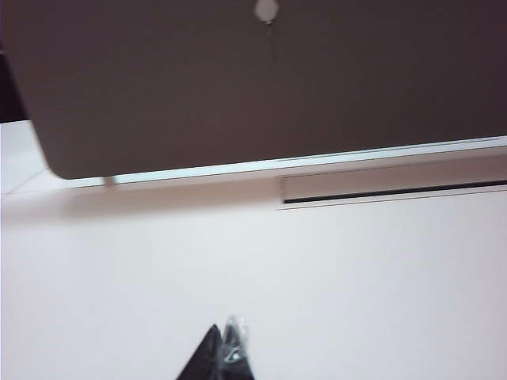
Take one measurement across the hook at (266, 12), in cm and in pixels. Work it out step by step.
Actual size ≈ 3.3 cm
Opposite edges: (254, 12), (277, 12)
Size in pixels = 277 - 254 = 23 px
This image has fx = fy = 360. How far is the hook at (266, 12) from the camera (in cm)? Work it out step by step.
Depth = focal length · actual size / size in pixels = 360 · 3.3 / 23 = 51.7 cm
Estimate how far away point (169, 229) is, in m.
0.49
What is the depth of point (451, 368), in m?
0.26
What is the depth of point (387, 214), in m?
0.46
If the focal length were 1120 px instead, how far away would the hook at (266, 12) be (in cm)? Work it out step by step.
Depth = focal length · actual size / size in pixels = 1120 · 3.3 / 23 = 160.7 cm
